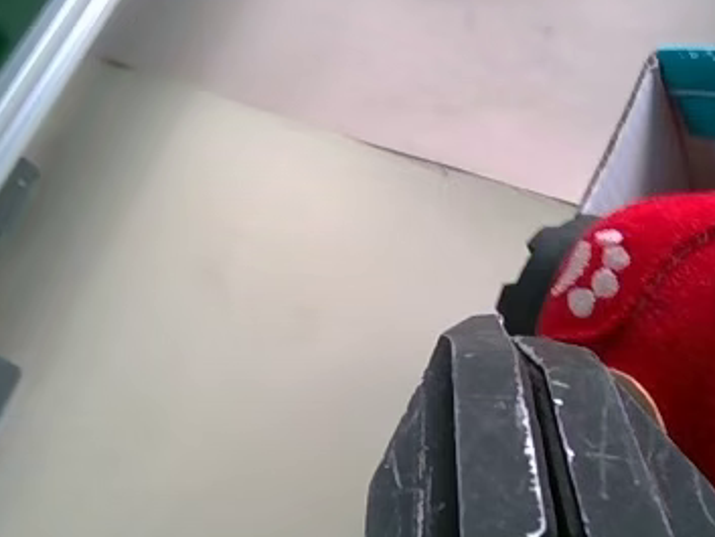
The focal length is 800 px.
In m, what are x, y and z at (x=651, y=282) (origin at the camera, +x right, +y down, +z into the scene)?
(0.045, 0.002, 0.118)

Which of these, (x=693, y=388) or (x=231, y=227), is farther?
(x=231, y=227)

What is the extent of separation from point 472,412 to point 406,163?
258 mm

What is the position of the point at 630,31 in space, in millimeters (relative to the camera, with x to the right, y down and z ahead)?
(107, -93, 307)

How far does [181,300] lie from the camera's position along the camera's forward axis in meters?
0.335

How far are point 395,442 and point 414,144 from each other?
0.262 m

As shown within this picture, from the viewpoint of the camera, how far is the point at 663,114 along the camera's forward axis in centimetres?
17.8

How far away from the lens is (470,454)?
6.6 centimetres

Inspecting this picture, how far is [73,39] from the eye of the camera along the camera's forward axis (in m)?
0.369

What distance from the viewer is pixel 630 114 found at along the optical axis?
0.169 m

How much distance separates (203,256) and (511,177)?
5.24 inches

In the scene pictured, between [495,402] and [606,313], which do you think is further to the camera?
[606,313]

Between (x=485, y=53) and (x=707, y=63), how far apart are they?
180mm

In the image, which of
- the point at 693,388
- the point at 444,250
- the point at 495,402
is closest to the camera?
the point at 495,402

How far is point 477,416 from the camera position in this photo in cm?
7.0

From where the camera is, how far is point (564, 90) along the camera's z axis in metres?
0.306

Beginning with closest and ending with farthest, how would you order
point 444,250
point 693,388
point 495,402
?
point 495,402
point 693,388
point 444,250

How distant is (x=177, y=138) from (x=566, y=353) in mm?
335

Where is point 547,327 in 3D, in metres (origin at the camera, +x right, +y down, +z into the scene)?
(0.031, 0.010, 0.128)

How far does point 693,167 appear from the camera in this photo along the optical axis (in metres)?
0.190

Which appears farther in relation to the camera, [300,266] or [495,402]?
[300,266]

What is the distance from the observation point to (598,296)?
124 millimetres
